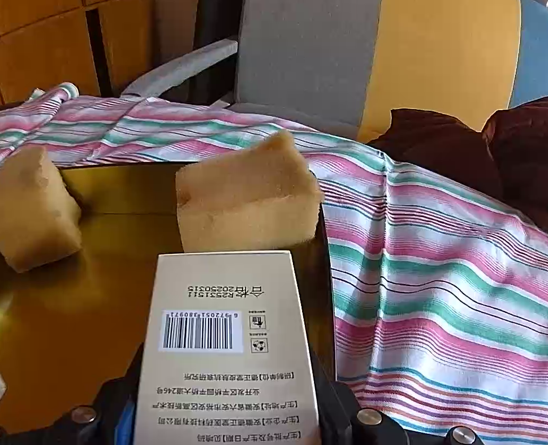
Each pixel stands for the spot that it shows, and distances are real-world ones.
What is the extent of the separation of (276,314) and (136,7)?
52.79 inches

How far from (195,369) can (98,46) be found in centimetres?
119.6

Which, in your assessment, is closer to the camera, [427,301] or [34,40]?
[427,301]

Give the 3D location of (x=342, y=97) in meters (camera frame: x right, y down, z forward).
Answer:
(0.191, -0.336, 0.837)

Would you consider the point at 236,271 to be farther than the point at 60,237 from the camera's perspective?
No

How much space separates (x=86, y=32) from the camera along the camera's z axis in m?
0.84

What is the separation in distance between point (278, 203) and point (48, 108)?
508mm

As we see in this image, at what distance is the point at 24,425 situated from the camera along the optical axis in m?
0.13

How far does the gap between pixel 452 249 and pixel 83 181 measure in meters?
0.32

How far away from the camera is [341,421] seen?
0.07m

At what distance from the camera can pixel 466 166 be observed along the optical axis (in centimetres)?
39.0

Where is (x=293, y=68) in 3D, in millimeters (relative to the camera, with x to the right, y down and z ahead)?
(65, -423, 847)

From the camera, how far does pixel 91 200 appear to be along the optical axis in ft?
0.84

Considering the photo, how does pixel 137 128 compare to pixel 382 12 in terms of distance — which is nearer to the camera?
pixel 137 128

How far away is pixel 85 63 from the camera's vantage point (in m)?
0.89

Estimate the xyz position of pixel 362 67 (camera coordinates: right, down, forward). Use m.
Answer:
(0.239, -0.406, 0.781)

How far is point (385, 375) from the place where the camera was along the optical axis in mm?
171

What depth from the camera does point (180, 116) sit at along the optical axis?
1.354 ft

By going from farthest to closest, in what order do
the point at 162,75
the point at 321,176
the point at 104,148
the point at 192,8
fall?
the point at 192,8
the point at 162,75
the point at 104,148
the point at 321,176

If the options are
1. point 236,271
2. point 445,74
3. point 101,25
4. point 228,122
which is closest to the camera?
point 236,271

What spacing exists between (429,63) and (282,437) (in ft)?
2.89

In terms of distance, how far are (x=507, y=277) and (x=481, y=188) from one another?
0.16 metres

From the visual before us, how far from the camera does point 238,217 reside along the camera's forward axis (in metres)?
0.17
